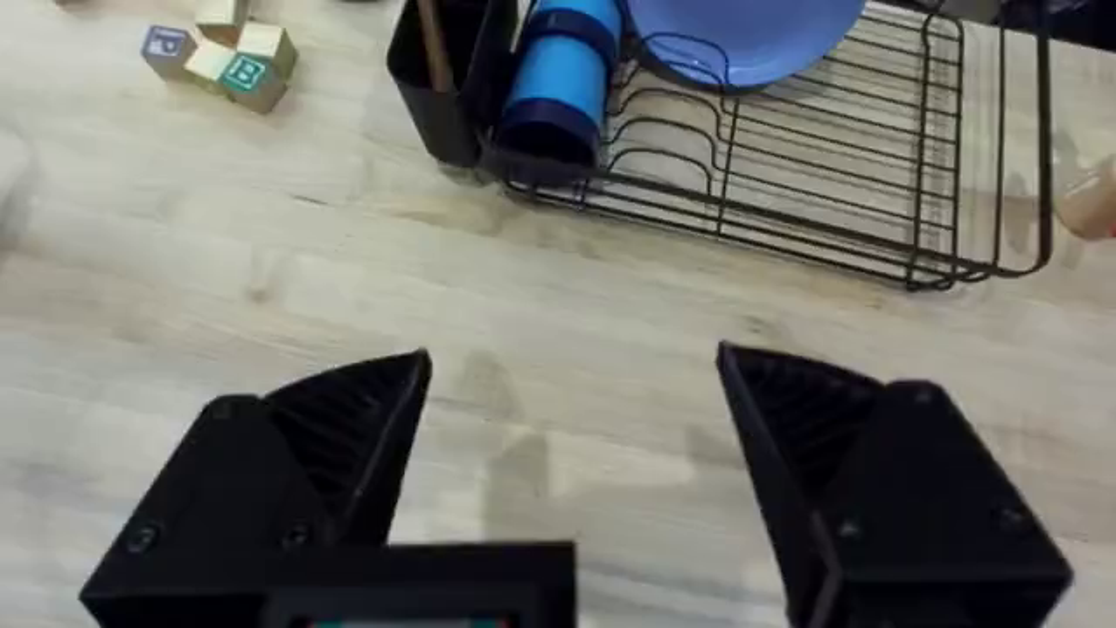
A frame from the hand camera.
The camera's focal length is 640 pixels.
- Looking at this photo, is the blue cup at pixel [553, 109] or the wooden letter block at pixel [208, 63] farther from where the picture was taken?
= wooden letter block
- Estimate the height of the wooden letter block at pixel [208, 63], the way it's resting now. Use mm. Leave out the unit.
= 30
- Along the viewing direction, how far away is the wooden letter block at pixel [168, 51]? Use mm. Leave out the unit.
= 496
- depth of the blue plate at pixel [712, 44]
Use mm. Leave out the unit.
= 517
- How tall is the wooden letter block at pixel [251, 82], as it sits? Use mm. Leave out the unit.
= 31
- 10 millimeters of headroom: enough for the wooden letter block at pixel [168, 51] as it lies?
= no
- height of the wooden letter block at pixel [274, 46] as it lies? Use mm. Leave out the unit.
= 31
